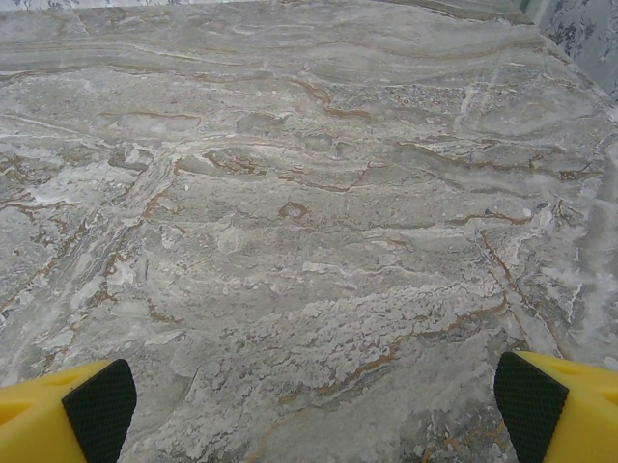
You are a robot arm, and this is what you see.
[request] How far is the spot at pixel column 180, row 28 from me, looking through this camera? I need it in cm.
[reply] 32.1 cm
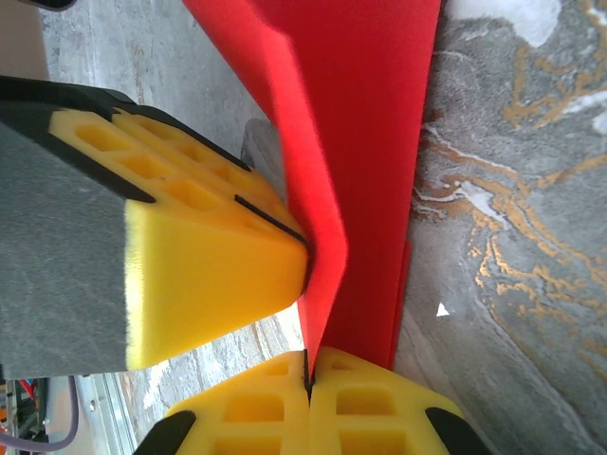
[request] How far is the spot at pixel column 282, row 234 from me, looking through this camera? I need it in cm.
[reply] 8.2 cm
